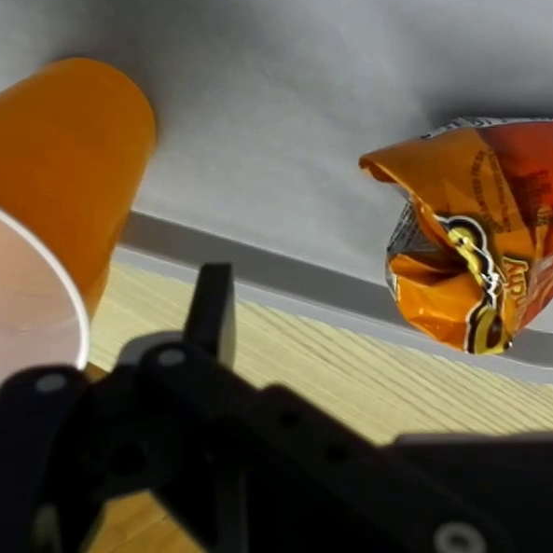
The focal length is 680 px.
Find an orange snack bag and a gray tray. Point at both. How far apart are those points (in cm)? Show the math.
Orange snack bag: at (518, 183), depth ≈ 22.6 cm
Gray tray: at (323, 15), depth ≈ 25.6 cm
Gap in the image plane ≈ 9.0 cm
Depth gap = 25.6 - 22.6 = 3.0 cm
Straight-line distance = √(gap in the image plane² + depth gap²) = √(9.0² + 3.0²) = 9.5 cm
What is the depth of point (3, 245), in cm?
25.7
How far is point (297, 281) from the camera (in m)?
0.32
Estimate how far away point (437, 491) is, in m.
0.07
